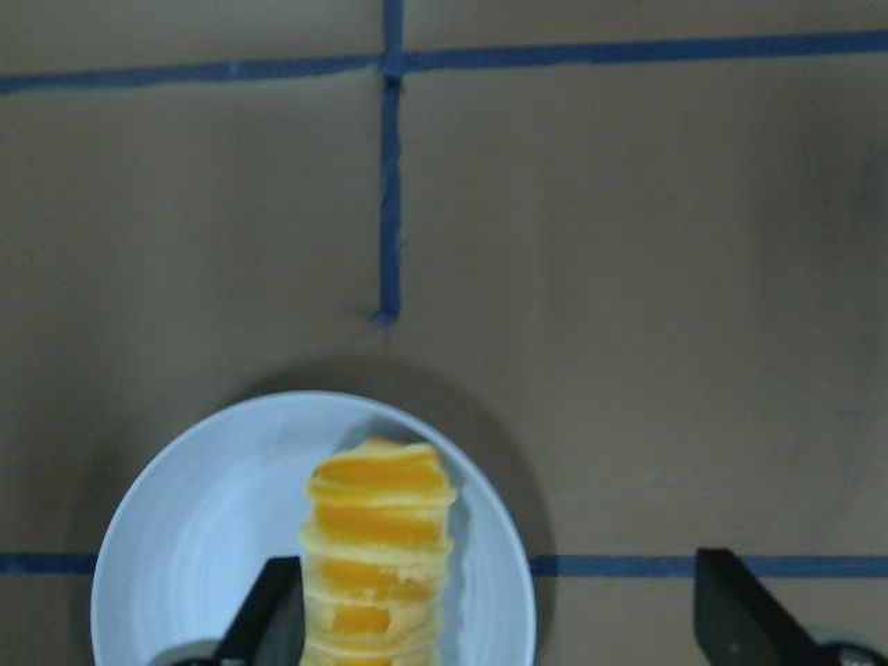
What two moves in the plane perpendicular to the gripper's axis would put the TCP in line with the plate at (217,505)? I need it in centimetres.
12.0 centimetres to the left, 3.6 centimetres down
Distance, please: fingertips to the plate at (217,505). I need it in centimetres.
about 18.6 centimetres
